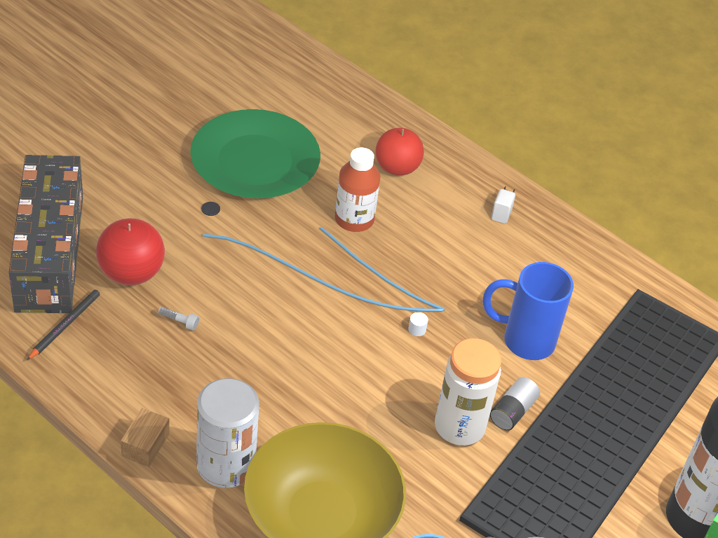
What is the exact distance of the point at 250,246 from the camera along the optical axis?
5.987 ft

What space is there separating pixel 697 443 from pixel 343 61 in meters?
0.856

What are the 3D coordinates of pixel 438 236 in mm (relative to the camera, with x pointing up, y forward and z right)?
(43, 1872, 105)

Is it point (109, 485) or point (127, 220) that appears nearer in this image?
point (127, 220)

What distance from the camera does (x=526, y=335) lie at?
1.714 metres

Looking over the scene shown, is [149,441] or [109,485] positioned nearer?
[149,441]

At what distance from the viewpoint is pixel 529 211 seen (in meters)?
1.919

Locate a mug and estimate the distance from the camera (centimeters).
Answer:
[533,314], 168.4 centimeters

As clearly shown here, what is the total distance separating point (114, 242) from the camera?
5.630ft

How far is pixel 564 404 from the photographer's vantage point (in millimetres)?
1680

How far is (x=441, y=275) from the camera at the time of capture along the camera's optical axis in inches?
71.86

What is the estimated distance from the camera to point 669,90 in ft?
10.129

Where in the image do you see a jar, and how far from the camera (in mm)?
(468, 391), 1566 mm

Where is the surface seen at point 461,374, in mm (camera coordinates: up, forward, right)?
(-116, 1555, 113)

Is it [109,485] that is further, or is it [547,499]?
[109,485]

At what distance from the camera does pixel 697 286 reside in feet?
8.846

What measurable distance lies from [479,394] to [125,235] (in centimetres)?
47.8

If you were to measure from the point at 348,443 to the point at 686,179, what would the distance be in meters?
1.516

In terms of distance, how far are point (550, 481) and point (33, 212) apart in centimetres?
70.2
